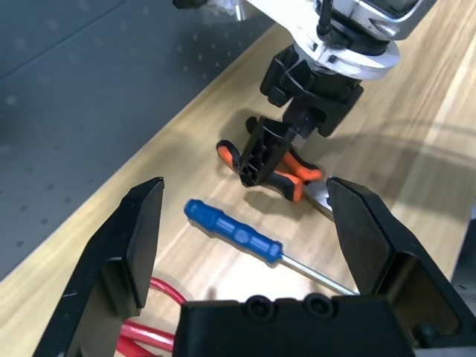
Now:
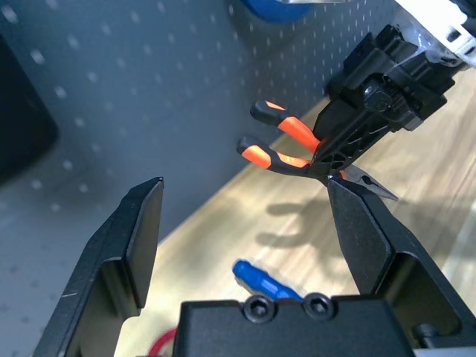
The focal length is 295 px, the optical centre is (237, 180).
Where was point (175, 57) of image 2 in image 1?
out of view
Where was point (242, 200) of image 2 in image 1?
[191, 134]
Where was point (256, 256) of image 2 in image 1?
[211, 195]
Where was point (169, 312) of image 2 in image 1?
hidden
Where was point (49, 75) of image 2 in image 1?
out of view
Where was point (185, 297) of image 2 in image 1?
hidden
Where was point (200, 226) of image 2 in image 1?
[146, 165]
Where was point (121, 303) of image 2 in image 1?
on the gripper
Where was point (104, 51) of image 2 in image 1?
out of view
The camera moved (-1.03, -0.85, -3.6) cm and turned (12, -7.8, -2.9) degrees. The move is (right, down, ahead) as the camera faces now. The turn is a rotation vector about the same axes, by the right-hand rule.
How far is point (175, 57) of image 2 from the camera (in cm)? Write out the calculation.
In image 1: out of view, so can't triangulate
Depth ≈ 26.7 cm
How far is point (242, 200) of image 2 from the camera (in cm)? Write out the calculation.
In image 1: (191, 134)
Lens distortion: small
Corrected for the turn = (191, 134) rotated by (-12, 7.8, 2.9) degrees = (233, 195)
Disparity in x = 233 − 242 = -9 px, too small to triangulate
Depth ≈ 38.9 cm
